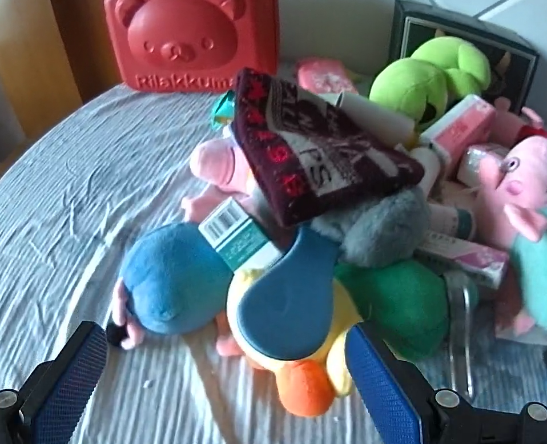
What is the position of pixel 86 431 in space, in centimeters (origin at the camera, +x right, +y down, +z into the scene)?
(-15.6, 18.4, 23.4)

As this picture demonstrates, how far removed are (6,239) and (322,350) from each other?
42.8 cm

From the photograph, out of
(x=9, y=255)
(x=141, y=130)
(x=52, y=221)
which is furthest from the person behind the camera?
(x=141, y=130)

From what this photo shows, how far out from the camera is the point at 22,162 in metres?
0.489

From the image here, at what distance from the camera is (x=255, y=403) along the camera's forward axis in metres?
0.265

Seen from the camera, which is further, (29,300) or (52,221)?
(52,221)

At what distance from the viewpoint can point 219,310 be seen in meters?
0.280

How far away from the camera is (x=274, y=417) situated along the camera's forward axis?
25.8 centimetres

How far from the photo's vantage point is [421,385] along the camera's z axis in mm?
80

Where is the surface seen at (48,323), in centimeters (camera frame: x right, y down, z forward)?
(-23.2, 10.7, 30.2)

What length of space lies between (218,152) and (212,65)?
9.66 inches

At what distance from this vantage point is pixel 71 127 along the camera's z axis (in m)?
0.553

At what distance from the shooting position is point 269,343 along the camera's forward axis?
0.174 m

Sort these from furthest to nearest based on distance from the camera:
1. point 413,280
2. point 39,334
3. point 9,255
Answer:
point 9,255
point 39,334
point 413,280

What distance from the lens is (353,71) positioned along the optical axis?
695 millimetres

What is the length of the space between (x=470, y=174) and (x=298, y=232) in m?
0.262

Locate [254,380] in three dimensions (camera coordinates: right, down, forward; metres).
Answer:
(-0.014, 0.135, 0.279)

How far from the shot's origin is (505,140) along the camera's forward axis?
463mm

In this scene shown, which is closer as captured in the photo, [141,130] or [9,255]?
[9,255]

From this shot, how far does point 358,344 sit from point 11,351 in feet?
1.164

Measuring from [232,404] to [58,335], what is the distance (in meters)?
0.188

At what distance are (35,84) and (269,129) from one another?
2.573ft

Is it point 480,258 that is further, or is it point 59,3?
point 59,3
